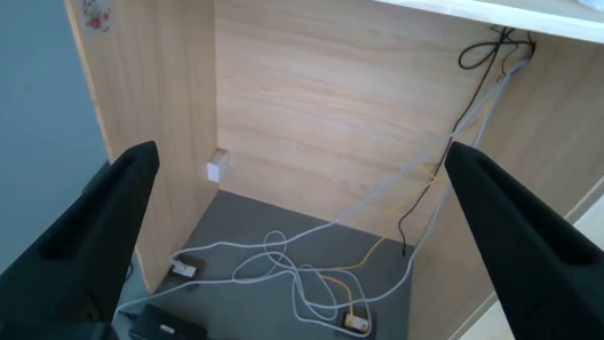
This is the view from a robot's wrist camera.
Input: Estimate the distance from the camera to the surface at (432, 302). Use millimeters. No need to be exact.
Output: 1036 mm
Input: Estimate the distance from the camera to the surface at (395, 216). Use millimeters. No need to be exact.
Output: 1317 mm
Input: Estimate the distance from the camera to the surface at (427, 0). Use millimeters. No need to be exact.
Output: 393 mm
